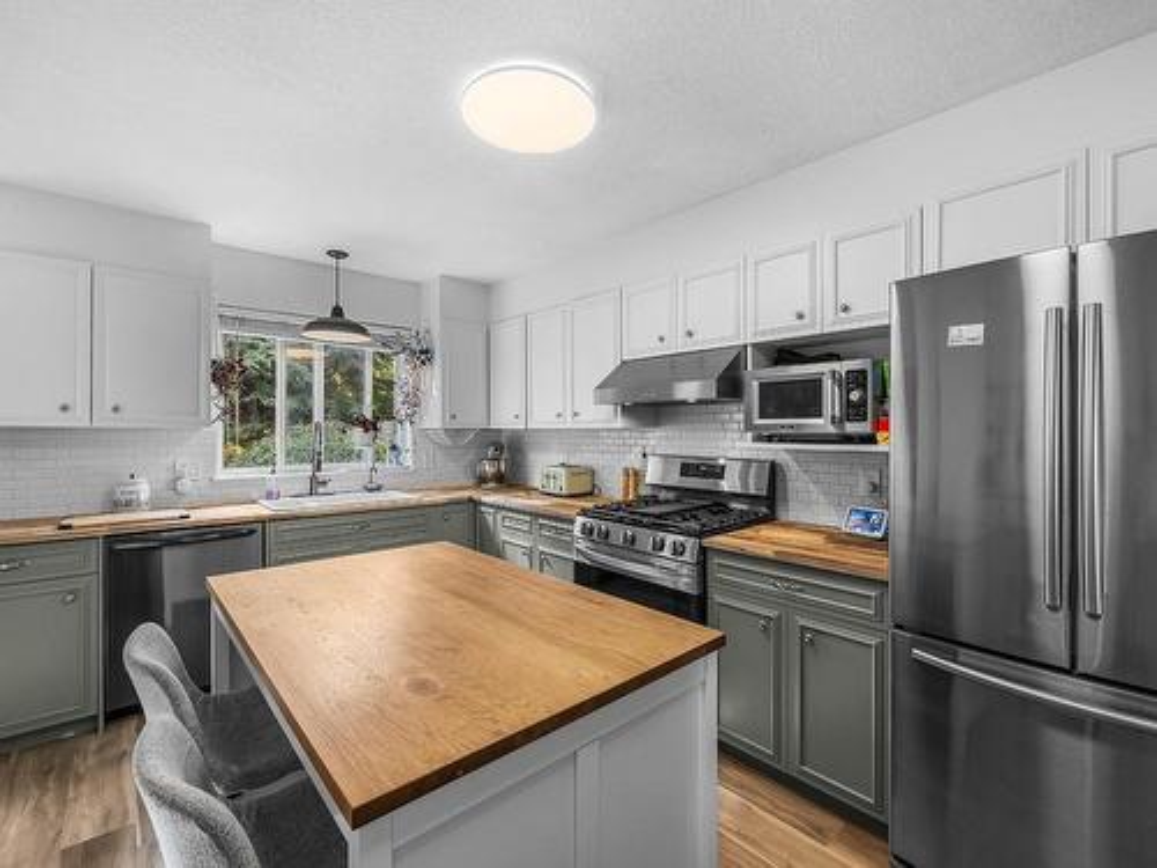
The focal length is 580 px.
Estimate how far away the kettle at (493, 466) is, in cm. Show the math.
Opposite edges: (492, 442), (491, 486)
Real span ~ 36.1 cm
Apparent span = sqrt((492 - 491)**2 + (486 - 442)**2) = 44 px
Distance = focal length * real span / apparent span = 580 * 36.1 / 44 = 475.9 cm
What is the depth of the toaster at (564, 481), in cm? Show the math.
Opposite edges: (540, 479), (595, 479)
Real span ~ 38.0 cm
Apparent span = 595 - 540 = 55 px
Distance = focal length * real span / apparent span = 580 * 38.0 / 55 = 400.7 cm
